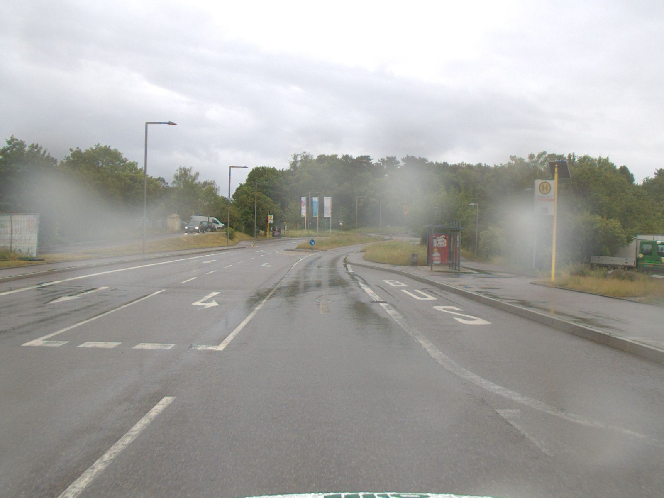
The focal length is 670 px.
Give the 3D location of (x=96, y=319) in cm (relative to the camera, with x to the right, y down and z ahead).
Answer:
(-402, 115, 1151)

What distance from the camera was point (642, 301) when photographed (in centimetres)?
1473

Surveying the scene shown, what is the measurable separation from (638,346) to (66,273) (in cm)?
1783

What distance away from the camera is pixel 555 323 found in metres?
12.2

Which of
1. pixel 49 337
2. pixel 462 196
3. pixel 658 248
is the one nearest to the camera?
pixel 49 337

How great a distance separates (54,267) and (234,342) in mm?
17281

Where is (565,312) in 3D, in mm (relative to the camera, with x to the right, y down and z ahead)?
(4452, 1157, 12718)

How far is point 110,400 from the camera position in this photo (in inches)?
238

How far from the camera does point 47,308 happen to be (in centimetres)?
1287

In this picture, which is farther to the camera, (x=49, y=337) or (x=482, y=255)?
(x=482, y=255)

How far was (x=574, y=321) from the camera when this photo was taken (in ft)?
39.8

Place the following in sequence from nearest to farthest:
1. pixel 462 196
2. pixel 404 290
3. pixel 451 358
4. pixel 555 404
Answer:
1. pixel 555 404
2. pixel 451 358
3. pixel 404 290
4. pixel 462 196

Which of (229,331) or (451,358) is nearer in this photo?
(451,358)

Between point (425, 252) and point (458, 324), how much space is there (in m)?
30.8

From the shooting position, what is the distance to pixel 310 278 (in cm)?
7043

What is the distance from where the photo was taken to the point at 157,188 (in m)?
77.3

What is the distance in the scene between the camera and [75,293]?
15638mm

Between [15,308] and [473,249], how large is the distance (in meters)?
49.2

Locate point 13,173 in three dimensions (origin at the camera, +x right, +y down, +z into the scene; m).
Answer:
(-20.23, -4.58, 42.88)

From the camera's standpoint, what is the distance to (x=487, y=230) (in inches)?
2039

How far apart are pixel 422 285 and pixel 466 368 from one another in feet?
46.3

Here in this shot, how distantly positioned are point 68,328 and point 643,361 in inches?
321

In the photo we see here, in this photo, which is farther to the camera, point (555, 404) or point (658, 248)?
point (658, 248)
